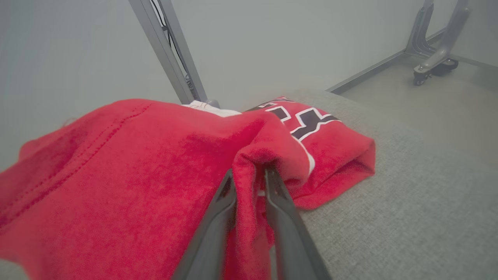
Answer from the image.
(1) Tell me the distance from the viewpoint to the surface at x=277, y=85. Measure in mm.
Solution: The camera is 603 mm from the surface at x=277, y=85.
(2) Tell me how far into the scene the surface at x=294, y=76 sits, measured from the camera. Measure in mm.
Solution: The camera is 602 mm from the surface at x=294, y=76.
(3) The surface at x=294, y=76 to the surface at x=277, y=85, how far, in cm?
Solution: 6.2 cm
